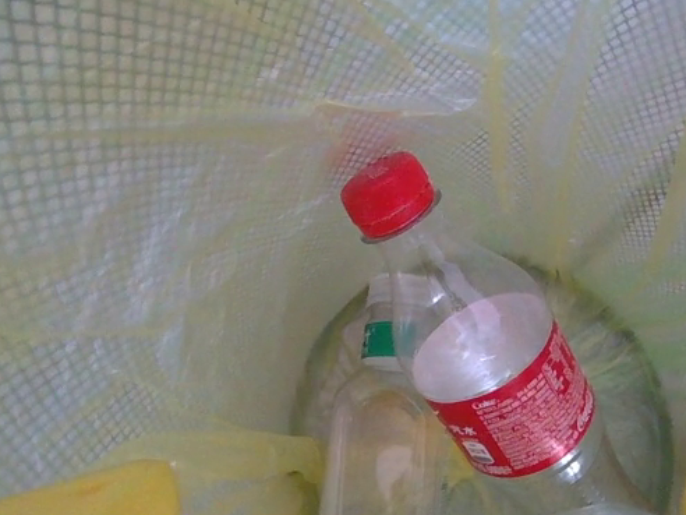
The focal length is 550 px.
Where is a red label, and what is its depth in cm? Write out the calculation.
Pixel: (519, 429)
Endpoints: (464, 449), (583, 375)
Size in the image = sqrt((583 - 464)**2 + (449 - 375)**2) = 140 px
Actual size ~ 5.6 cm
Distance from the camera = focal length * actual size / size in the image = 550 * 5.6 / 140 = 22.0 cm
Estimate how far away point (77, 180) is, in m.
0.106
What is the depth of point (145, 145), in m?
0.114
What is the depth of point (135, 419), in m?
0.150
